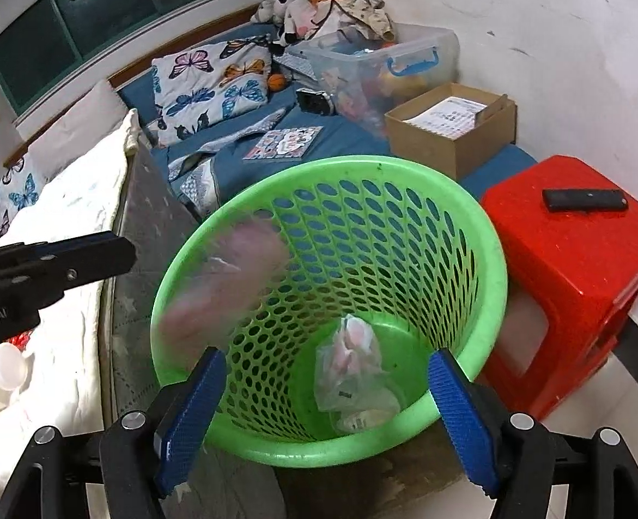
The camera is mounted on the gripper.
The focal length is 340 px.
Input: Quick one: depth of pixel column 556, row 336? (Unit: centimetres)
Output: Maybe 39.0 centimetres.
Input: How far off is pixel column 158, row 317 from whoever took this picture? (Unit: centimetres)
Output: Approximately 24.6 centimetres.
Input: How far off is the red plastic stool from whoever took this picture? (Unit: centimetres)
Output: 35.9 centimetres from the camera.
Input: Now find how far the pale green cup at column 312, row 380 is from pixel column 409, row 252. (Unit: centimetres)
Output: This image doesn't seem to have a pale green cup in it.
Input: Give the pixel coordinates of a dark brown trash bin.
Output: I don't see any dark brown trash bin in this image.
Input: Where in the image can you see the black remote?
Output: column 586, row 199
